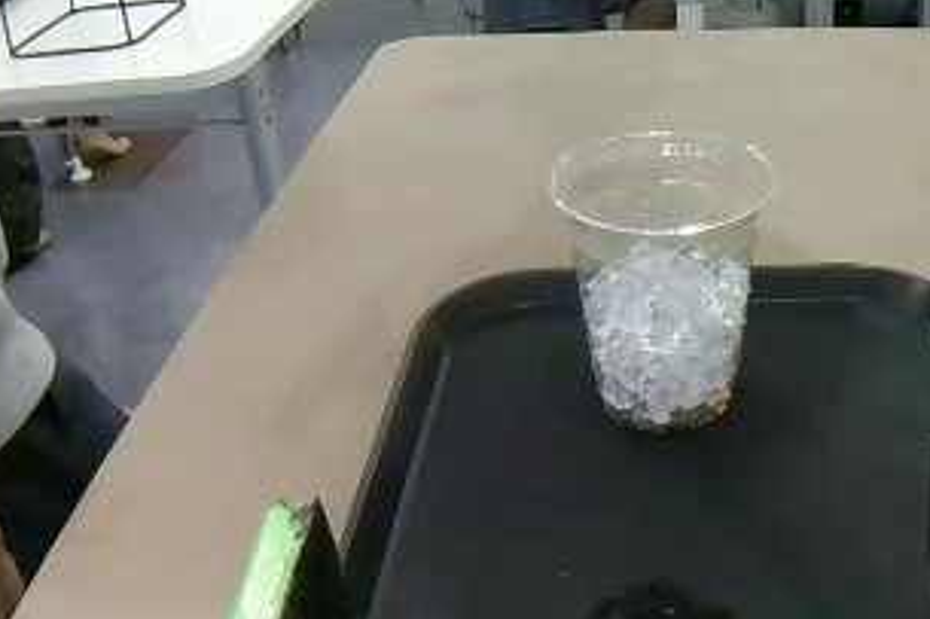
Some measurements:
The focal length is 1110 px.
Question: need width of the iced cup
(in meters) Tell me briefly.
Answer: The iced cup measures 0.068 metres across.

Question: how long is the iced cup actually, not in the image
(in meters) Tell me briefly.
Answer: The estimated length of the iced cup is 0.125 metres.

